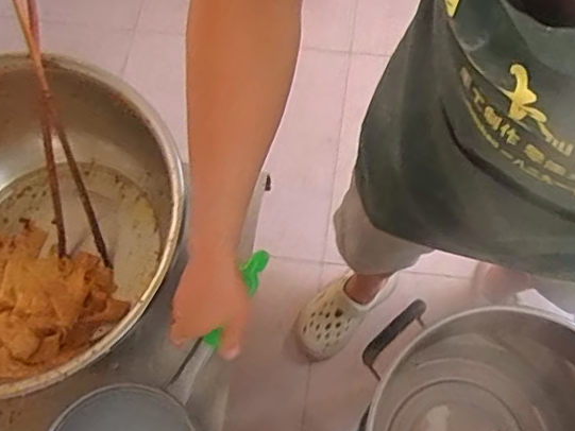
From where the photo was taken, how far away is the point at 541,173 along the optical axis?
447 mm

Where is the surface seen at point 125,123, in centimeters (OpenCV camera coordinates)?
(-20.0, -11.5, 76.8)

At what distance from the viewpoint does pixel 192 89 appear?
0.485 meters

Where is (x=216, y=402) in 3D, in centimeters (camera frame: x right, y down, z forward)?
(-8.8, 23.7, 75.4)

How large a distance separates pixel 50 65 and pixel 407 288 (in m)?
0.902

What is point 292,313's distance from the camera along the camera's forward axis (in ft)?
4.396

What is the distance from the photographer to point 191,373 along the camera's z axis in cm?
65.8

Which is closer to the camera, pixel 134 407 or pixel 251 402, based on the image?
pixel 134 407

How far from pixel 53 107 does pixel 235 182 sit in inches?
13.06

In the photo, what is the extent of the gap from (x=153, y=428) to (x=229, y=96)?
0.405 meters

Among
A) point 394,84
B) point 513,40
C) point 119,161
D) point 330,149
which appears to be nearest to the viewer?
point 513,40

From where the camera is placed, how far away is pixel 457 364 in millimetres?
776

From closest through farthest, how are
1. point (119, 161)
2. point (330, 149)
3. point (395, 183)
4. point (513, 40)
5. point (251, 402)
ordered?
point (513, 40) → point (395, 183) → point (119, 161) → point (251, 402) → point (330, 149)

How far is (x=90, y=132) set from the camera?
75.9cm

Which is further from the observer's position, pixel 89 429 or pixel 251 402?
pixel 251 402

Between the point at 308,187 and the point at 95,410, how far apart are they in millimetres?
882

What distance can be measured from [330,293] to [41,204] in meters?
0.675

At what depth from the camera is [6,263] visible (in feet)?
2.675

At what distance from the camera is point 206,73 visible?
479 mm

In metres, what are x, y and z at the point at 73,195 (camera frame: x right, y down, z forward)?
(-0.290, -0.026, 0.842)

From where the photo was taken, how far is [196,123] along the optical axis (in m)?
0.494

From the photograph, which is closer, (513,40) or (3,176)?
(513,40)

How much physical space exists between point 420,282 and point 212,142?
37.28 inches
